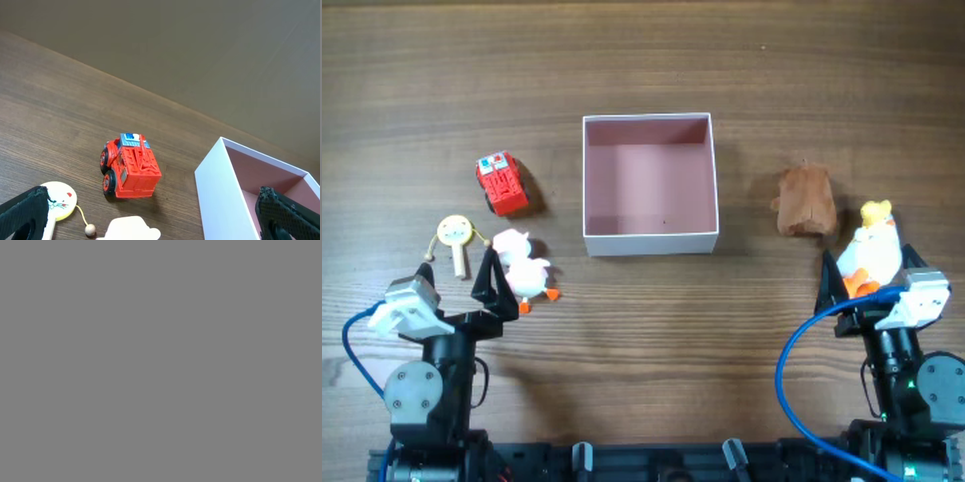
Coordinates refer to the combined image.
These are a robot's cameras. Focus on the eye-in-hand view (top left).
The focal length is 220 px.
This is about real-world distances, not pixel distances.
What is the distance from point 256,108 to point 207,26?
278mm

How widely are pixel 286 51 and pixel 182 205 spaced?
47.0 centimetres

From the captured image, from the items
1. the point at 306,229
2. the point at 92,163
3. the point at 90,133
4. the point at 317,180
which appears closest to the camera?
the point at 306,229

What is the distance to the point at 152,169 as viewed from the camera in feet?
0.87

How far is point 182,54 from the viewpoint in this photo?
0.57 meters

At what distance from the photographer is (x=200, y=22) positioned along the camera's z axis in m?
0.53

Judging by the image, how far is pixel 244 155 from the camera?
0.38m

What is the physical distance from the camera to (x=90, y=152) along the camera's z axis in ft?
1.11

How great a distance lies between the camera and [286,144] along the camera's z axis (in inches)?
27.67

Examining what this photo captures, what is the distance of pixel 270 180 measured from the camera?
413 mm

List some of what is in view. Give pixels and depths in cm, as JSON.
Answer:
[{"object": "white toy", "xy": [132, 229], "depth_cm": 22.0}]

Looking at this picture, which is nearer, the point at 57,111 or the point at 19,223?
the point at 19,223

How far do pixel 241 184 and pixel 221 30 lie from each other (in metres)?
0.36

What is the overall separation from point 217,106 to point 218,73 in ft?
0.33

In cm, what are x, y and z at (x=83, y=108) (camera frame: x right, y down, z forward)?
(-15.3, -2.2, 42.4)

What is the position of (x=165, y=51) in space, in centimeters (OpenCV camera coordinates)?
(1.5, -17.9, 56.9)

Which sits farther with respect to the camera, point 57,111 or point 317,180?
point 317,180

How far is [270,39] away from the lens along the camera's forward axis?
53.9cm
